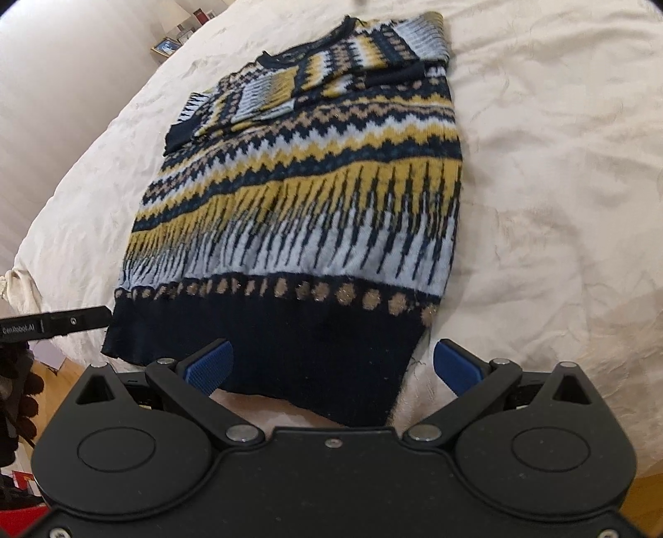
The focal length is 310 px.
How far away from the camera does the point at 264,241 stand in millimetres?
219

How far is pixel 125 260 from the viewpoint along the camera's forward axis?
1.031ft

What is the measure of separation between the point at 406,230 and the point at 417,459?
149mm

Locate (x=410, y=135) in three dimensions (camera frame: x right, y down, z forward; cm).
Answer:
(5.4, -10.1, 20.6)

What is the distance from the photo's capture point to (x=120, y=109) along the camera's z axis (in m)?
1.250

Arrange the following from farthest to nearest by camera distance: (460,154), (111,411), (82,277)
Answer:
(82,277)
(460,154)
(111,411)

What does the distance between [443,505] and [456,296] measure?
5.52 inches

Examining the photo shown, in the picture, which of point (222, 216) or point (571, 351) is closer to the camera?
point (571, 351)

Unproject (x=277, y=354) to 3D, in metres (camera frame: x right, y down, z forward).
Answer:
(-0.037, 0.050, 0.183)

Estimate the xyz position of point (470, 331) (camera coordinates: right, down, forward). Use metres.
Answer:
(0.074, 0.032, 0.156)

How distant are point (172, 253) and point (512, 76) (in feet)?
1.215

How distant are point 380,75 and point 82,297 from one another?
1.588ft

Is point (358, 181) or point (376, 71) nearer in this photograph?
point (358, 181)

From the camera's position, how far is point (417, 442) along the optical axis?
53 mm

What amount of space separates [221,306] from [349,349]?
10.1cm

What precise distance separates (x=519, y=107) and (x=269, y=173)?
0.733ft

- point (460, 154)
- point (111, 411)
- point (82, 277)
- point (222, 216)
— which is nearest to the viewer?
point (111, 411)

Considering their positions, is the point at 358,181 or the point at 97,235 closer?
the point at 358,181

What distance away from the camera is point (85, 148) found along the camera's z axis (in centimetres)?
112.5

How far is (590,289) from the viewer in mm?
129

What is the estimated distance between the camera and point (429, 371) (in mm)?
153

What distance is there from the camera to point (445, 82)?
0.236 meters

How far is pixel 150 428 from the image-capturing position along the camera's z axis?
5.1cm
